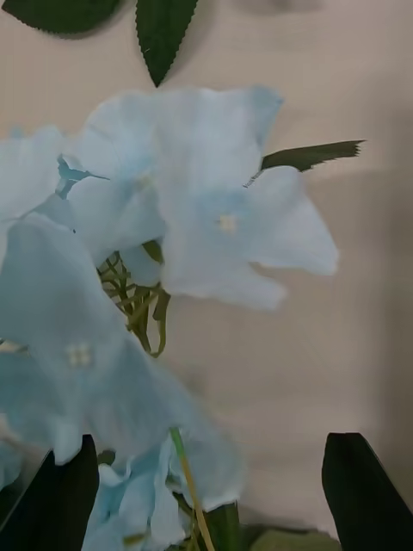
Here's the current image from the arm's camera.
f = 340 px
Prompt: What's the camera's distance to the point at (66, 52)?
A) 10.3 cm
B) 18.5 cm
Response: B) 18.5 cm

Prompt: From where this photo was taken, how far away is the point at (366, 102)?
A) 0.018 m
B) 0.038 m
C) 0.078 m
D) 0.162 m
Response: D) 0.162 m

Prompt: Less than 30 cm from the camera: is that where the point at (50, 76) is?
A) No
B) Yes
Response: B) Yes

